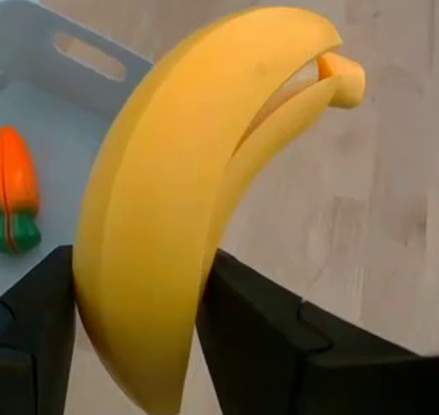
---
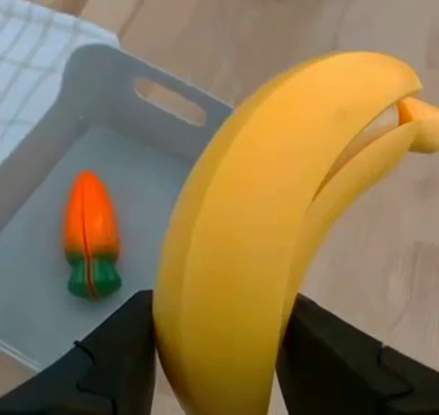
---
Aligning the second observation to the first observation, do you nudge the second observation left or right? Left
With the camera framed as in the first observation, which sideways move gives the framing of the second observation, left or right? Left
